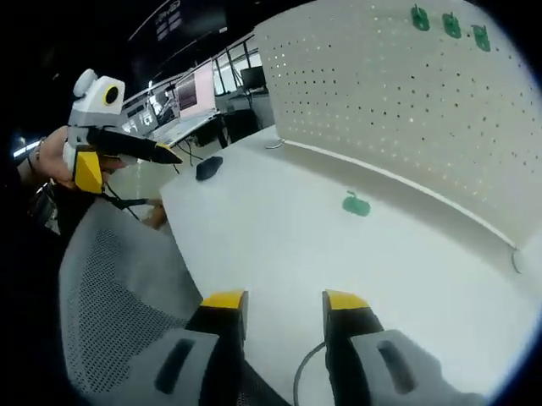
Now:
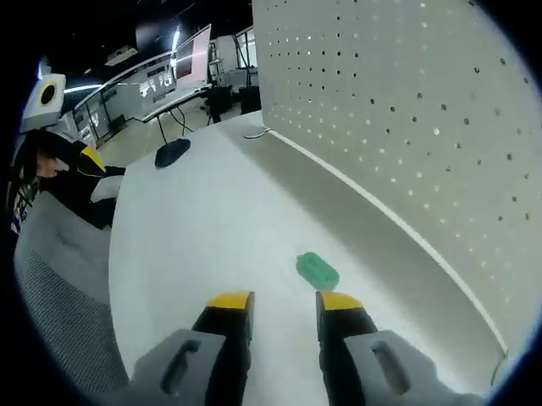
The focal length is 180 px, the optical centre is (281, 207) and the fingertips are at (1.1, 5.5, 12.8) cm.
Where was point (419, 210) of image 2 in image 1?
[422, 172]
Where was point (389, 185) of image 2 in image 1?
[392, 159]
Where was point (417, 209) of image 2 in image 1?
[419, 171]
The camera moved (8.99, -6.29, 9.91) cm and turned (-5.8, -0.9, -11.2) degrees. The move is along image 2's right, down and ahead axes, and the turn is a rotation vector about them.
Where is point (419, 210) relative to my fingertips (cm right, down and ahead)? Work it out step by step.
Match in image 1: (422, 172)
Lens distortion: too large to triangulate
Estimated depth ≈ 15.9 cm
Right of the camera ≈ 15.5 cm
Down from the camera ≈ 0.3 cm
Offset = (right, down, depth) - fingertips = (15.5, 0.3, 15.9) - (1.1, 5.5, 12.8) = (14.4, -5.2, 3.1) cm
Between the fingers? no
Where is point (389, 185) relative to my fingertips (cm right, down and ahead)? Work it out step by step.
Match in image 1: (392, 159)
Lens distortion: too large to triangulate
Estimated depth ≈ 18.7 cm
Right of the camera ≈ 12.9 cm
Down from the camera ≈ -2.7 cm
Offset = (right, down, depth) - fingertips = (12.9, -2.7, 18.7) - (1.1, 5.5, 12.8) = (11.8, -8.2, 5.9) cm
Between the fingers? no
